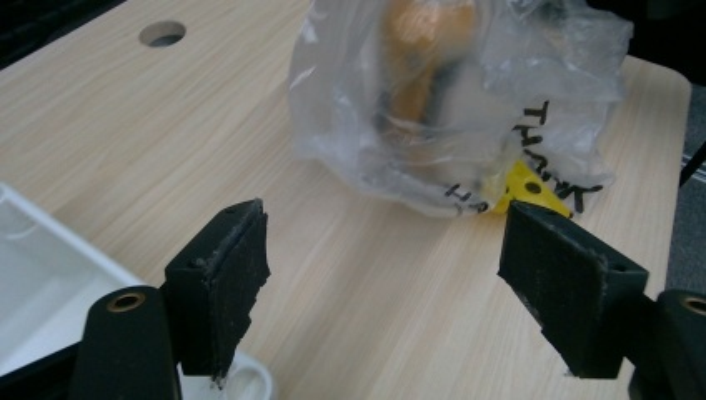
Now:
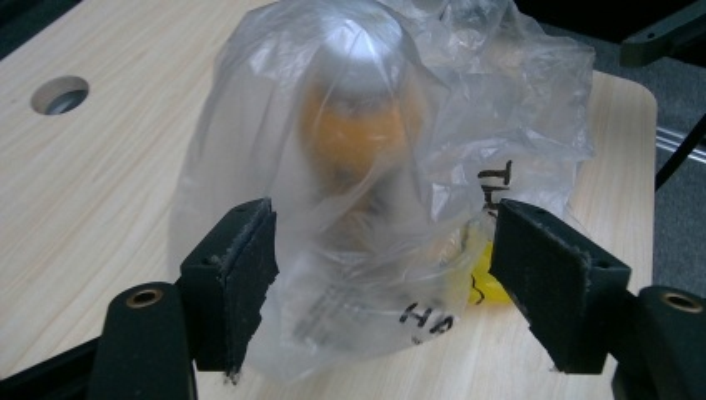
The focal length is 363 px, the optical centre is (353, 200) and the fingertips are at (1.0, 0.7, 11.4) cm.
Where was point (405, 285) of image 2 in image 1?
[450, 169]
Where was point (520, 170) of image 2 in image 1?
[555, 112]
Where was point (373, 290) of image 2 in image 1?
[425, 167]
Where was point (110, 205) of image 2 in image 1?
[197, 115]
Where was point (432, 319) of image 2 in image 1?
[472, 198]
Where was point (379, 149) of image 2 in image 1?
[442, 34]
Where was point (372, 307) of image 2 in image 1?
[422, 179]
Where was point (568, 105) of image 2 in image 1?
[605, 57]
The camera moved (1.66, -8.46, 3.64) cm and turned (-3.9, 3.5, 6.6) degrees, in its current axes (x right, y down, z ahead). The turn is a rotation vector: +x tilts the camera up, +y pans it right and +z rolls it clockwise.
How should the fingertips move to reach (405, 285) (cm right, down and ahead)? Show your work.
Match in image 1: (450, 169)
Lens distortion: small
With the camera's turn undone = (450, 169) rotated by (3.9, -3.5, -6.6) degrees = (422, 135)
Parallax in y = 135 - 285 = -150 px
Pixels from centre = 135 - 200 = -65 px
Depth = (focal length * move down - pixels from centre * move ahead) / parallax = (363 * (-8.46) - (-65) * 3.64) / (-150) = (-3070.98 - (-236.6)) / (-150) = -2834.38 / (-150) = 18.9 cm
Right of the camera = (x - centre x) * depth / focal length = (405 - 353) * 18.9 / 363 = 2.7 cm
Down from the camera = (y - centre y) * depth / focal length = (285 - 200) * 18.9 / 363 = 4.4 cm
From the fingertips = (right, down, depth) - fingertips = (2.7, 4.4, 18.9) - (1.0, 0.7, 11.4) = (1.7, 3.7, 7.5) cm
Would closing now pinch that exact spot? no
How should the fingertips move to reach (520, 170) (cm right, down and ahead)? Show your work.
Match in image 1: (555, 112)
Lens distortion: small
With the camera's turn undone = (555, 112) rotated by (3.9, -3.5, -6.6) degrees = (518, 67)
Parallax in y = 67 - 170 = -103 px
Pixels from centre = 67 - 200 = -133 px
Depth = (focal length * move down - pixels from centre * move ahead) / parallax = (363 * (-8.46) - (-133) * 3.64) / (-103) = (-3070.98 - (-484.12)) / (-103) = -2586.86 / (-103) = 25.1 cm
Right of the camera = (x - centre x) * depth / focal length = (520 - 353) * 25.1 / 363 = 11.5 cm
Down from the camera = (y - centre y) * depth / focal length = (170 - 200) * 25.1 / 363 = -2.1 cm
From the fingertips = (right, down, depth) - fingertips = (11.5, -2.1, 25.1) - (1.0, 0.7, 11.4) = (10.5, -2.8, 13.7) cm
Would closing now pinch that exact spot? no
